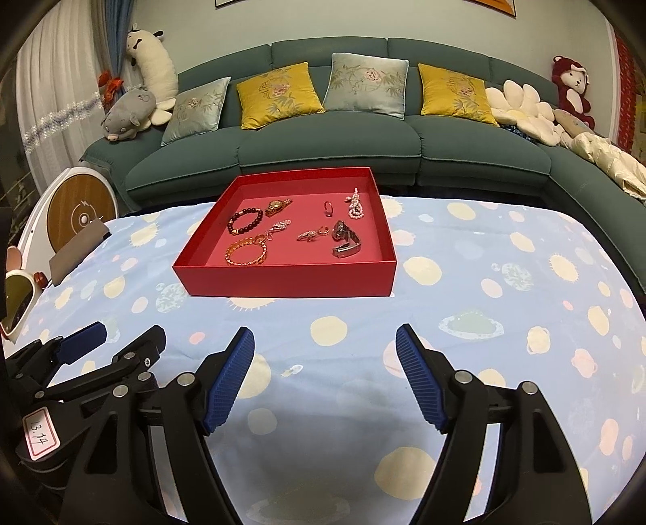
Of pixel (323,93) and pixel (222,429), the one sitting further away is pixel (323,93).
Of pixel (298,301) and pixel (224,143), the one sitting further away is pixel (224,143).
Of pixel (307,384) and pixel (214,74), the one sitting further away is pixel (214,74).
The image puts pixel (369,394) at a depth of 180 millimetres.
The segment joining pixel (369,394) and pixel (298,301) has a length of 122 millimetres.
